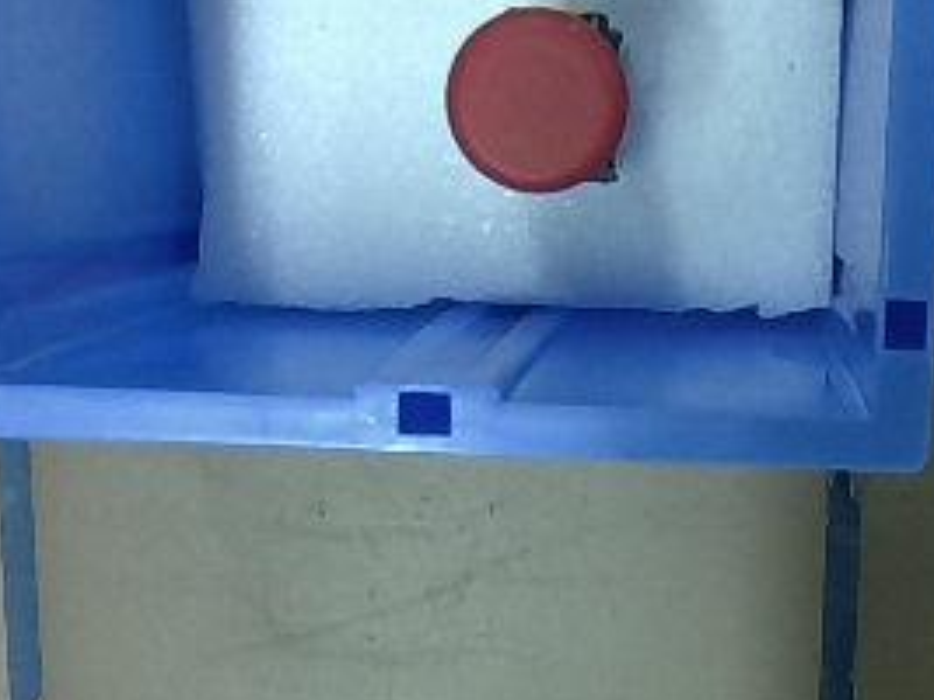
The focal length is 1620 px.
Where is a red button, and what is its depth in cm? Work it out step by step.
Position in the image: (540, 92)
Edges: (538, 8), (538, 190)
Size in the image = 190 - 8 = 182 px
Physical size: about 3.7 cm
Distance from the camera = focal length * physical size / size in the image = 1620 * 3.7 / 182 = 32.9 cm
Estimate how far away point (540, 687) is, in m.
0.478
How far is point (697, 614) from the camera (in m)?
0.474
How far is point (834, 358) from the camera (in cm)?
38.4
